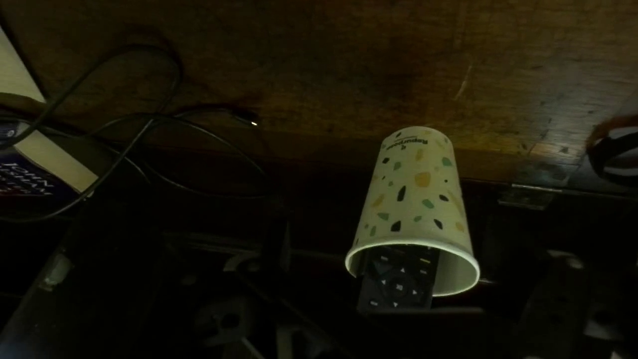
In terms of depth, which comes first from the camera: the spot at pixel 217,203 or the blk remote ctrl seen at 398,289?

the blk remote ctrl seen at 398,289

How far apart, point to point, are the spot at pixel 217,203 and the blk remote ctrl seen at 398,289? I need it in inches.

11.9 in

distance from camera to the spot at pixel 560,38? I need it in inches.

8.6 in

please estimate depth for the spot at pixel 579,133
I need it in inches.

10.8 in

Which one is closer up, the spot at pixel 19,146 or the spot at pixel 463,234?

the spot at pixel 463,234

